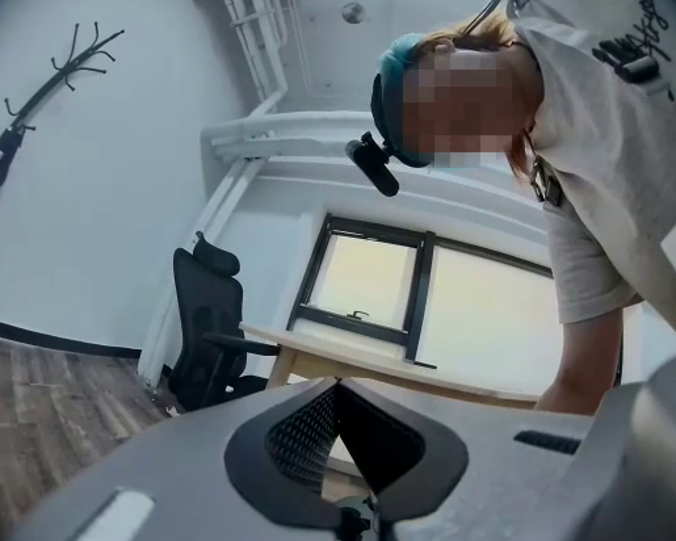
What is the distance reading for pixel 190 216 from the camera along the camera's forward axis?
1.548 m

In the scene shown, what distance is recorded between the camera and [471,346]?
50.97 inches

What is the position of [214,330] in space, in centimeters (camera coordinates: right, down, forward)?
(-56.7, 27.0, 80.4)

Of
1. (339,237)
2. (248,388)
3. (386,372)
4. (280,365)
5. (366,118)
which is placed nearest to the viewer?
(386,372)

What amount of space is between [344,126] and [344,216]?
2.527 feet

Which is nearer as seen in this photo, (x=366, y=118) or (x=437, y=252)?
(x=366, y=118)

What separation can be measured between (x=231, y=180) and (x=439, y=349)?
214.6 centimetres

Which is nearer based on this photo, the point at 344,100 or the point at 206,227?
the point at 206,227

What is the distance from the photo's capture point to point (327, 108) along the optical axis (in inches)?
72.94

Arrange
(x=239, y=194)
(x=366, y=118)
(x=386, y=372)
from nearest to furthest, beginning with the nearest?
(x=386, y=372)
(x=366, y=118)
(x=239, y=194)

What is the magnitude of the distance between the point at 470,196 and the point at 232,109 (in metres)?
2.371

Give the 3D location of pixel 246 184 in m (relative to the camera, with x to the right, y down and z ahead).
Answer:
(-0.764, -0.722, 1.508)

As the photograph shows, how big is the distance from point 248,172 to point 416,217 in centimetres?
142.5

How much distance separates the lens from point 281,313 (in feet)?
4.340

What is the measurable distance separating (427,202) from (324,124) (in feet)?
3.040

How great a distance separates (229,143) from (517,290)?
2.872 metres

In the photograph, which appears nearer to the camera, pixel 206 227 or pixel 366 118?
pixel 366 118

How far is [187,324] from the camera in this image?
652 millimetres

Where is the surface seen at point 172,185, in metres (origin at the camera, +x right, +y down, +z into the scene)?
(-1.340, -0.701, 1.278)

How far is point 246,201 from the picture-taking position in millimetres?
1681

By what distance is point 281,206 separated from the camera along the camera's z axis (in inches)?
62.35

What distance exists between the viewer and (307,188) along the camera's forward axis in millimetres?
1622

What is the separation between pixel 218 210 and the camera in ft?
4.527
